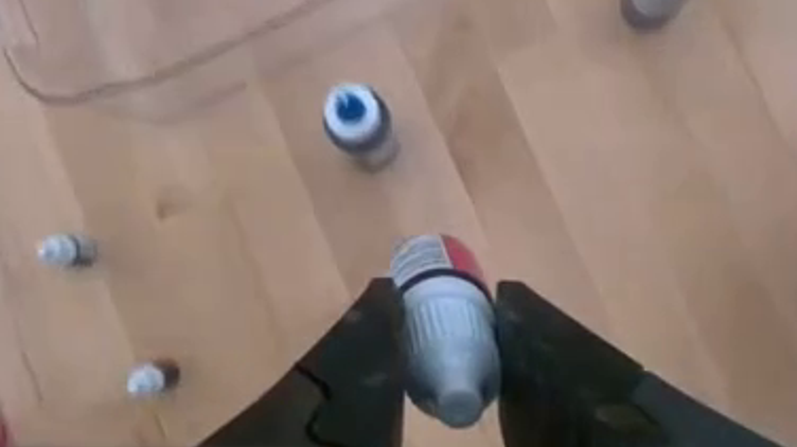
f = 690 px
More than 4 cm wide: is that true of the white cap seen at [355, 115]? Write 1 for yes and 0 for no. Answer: 0
